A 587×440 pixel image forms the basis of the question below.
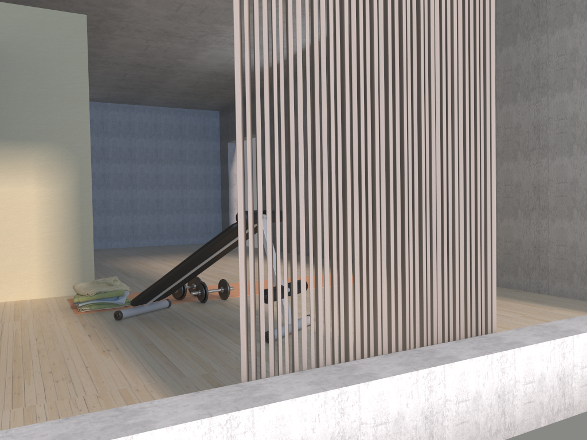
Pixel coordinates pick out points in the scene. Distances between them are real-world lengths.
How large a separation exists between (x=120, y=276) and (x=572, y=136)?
4.68m

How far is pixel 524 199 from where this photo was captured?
4328 mm

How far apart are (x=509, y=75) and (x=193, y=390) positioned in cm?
379

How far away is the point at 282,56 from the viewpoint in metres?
1.56

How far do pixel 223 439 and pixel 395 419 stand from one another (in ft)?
1.81

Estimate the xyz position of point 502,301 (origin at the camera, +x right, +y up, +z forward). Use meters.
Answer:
(1.62, -0.63, 3.95)

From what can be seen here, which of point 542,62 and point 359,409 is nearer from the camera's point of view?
point 359,409

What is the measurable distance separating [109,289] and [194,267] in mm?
932

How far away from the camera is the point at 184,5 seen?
16.5ft

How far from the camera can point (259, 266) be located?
154 centimetres

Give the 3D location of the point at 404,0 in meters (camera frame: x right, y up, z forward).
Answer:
(0.39, 0.77, 1.78)

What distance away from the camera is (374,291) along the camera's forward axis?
1781mm

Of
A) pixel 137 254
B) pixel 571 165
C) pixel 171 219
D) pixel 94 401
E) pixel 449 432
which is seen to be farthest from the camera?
pixel 171 219

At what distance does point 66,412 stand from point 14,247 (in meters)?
2.86

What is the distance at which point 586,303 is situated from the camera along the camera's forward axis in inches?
150

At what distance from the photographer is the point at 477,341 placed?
1.89 meters

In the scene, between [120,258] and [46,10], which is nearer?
[46,10]

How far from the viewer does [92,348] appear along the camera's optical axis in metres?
2.82

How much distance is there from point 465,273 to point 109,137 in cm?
893

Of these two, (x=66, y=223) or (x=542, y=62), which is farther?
(x=66, y=223)

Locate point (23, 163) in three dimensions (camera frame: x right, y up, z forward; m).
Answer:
(-2.31, 0.48, 4.35)

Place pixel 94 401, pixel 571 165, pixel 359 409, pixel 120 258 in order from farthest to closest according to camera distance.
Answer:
1. pixel 120 258
2. pixel 571 165
3. pixel 94 401
4. pixel 359 409

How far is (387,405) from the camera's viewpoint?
1.51 metres
